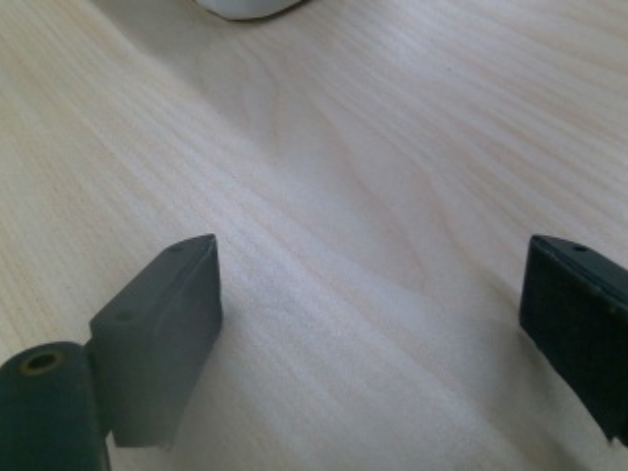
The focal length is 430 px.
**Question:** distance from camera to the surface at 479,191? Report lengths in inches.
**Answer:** The surface at 479,191 sits about 4.8 inches away.

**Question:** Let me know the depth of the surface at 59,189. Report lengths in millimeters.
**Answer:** I'd estimate 128 millimeters.

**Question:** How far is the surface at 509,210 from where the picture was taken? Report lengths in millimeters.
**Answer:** 119 millimeters.

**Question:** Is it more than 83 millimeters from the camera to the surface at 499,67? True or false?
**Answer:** True.

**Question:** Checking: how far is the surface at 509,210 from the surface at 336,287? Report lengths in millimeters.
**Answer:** My estimate is 55 millimeters.

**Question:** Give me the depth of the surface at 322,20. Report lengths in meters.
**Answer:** Looks like 0.165 meters.

